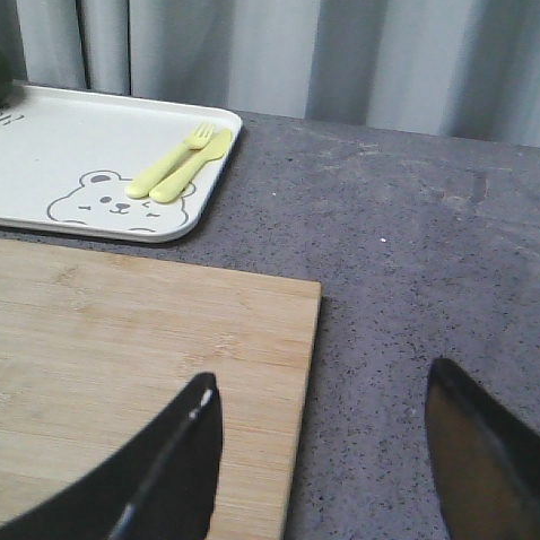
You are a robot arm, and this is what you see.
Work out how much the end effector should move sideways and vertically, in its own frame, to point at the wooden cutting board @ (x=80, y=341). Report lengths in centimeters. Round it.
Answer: Left: 15 centimeters / down: 9 centimeters.
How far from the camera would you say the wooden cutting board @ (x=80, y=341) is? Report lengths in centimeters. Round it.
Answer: Approximately 34 centimeters.
